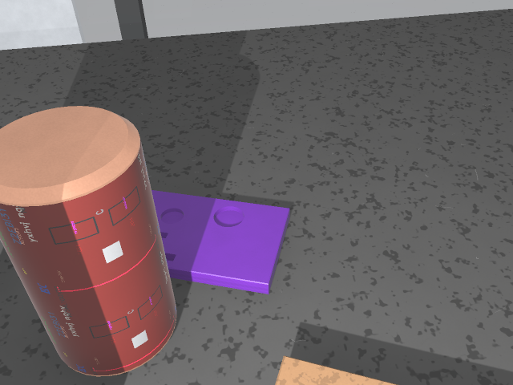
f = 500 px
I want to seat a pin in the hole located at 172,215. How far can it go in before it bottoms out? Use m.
0.003

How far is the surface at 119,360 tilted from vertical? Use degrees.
0

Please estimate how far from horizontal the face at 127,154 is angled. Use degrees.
45

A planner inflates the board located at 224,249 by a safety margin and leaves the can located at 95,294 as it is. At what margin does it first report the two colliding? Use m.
0.006

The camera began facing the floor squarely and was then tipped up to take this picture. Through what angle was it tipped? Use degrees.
50

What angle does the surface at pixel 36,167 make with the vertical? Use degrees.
90

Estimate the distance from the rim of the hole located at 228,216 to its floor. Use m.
0.004

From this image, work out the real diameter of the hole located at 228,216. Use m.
0.020

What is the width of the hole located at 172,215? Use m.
0.016

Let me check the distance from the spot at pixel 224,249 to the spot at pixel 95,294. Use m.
0.108

